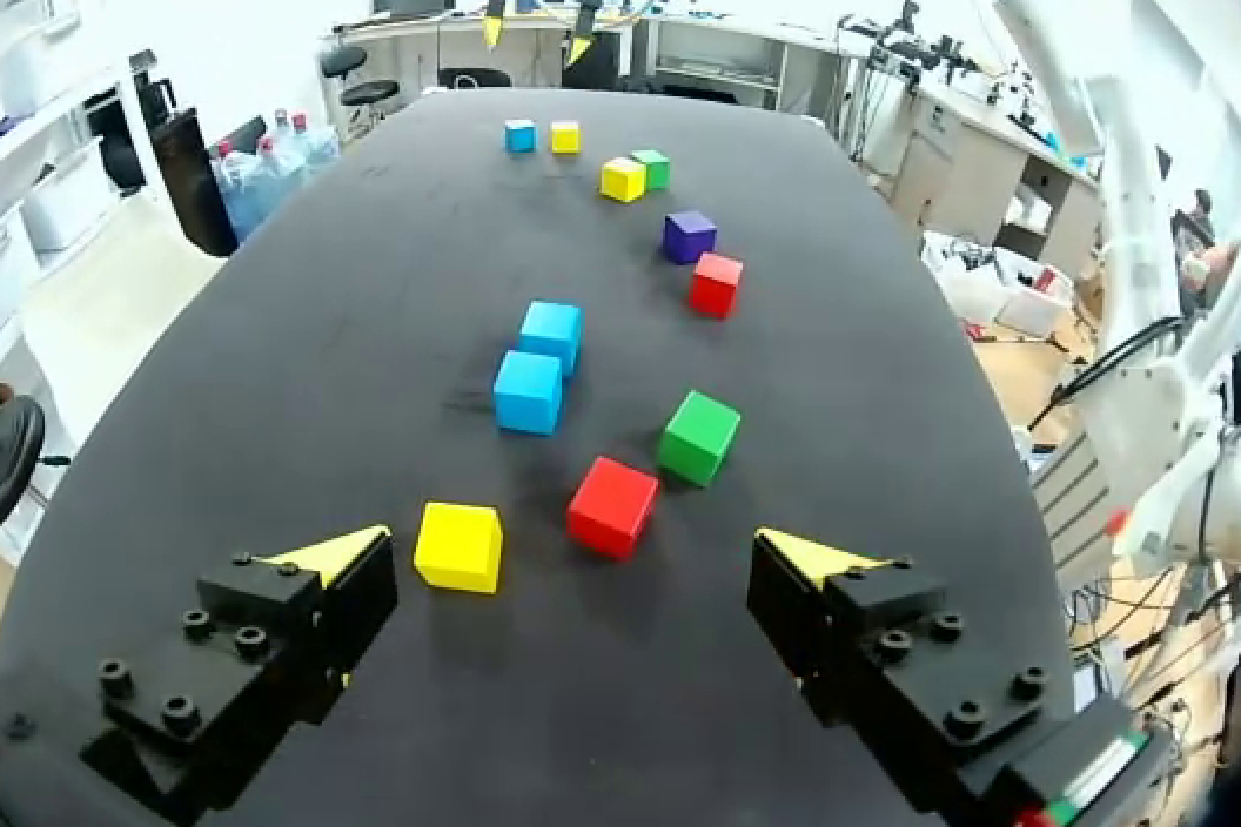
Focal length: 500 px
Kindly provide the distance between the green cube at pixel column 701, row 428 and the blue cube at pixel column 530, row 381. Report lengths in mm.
89 mm

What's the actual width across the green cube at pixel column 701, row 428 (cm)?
3.2 cm

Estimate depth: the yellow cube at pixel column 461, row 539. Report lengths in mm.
191 mm

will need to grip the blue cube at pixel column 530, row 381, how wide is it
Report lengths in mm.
35 mm

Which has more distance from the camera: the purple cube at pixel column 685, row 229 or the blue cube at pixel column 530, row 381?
the purple cube

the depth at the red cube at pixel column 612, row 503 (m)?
0.205 m

